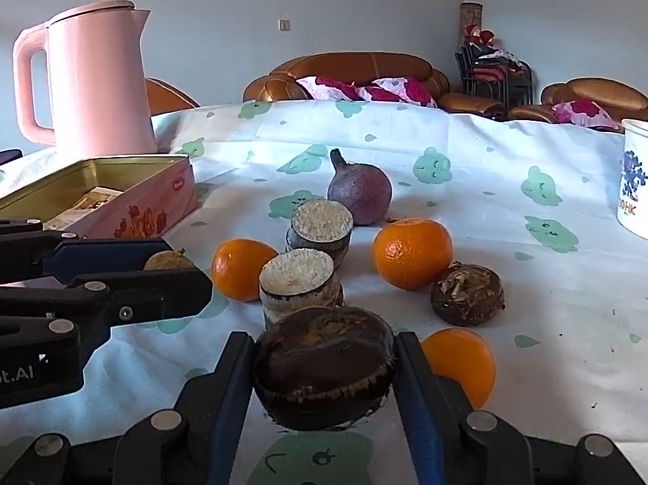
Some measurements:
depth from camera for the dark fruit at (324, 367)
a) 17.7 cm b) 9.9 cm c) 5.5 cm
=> b)
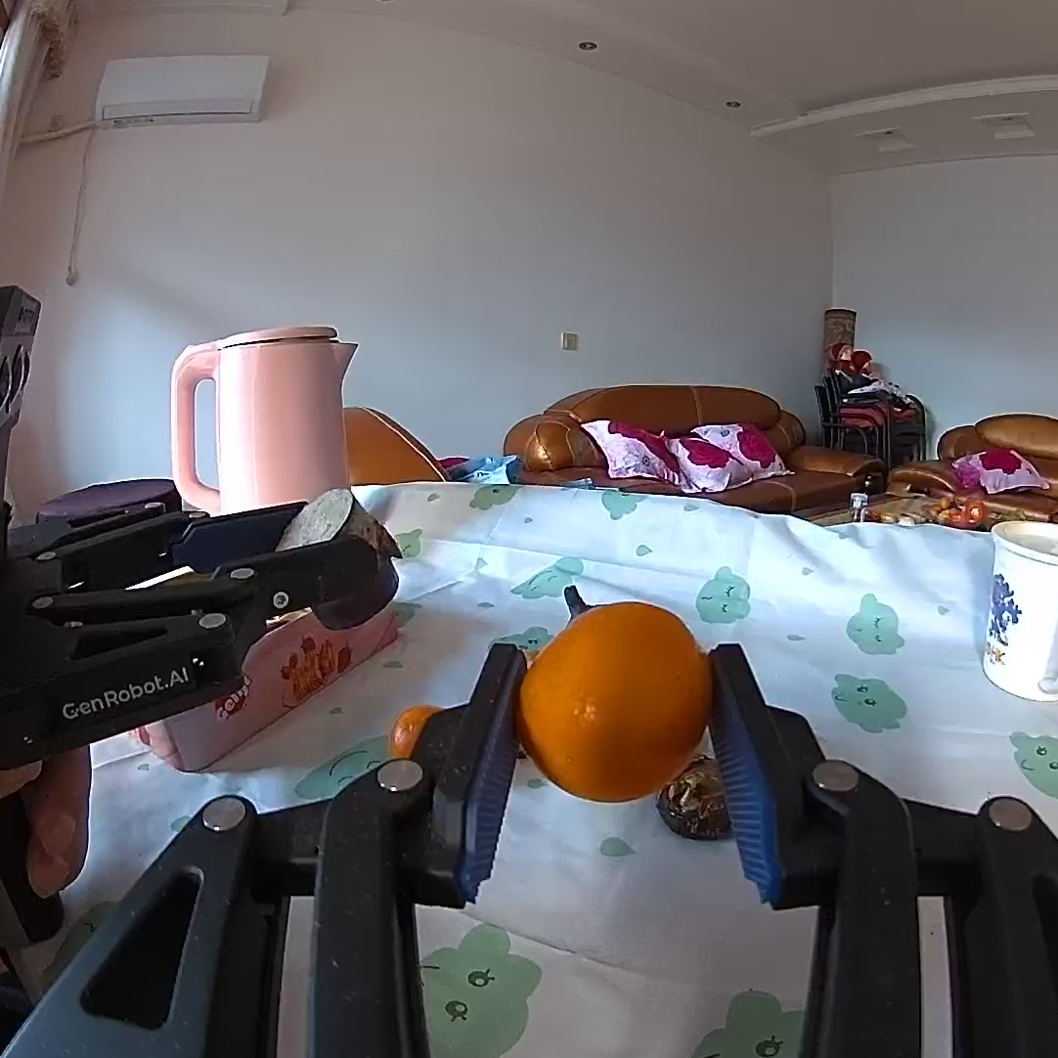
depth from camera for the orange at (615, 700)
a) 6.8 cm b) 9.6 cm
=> b)
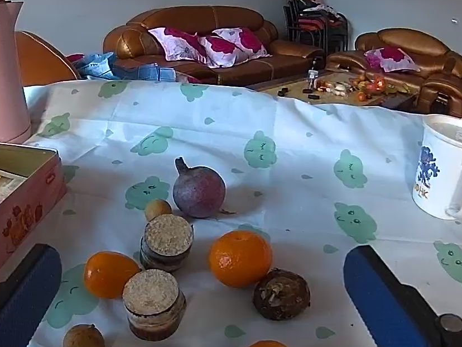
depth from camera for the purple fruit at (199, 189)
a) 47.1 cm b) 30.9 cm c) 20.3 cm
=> b)
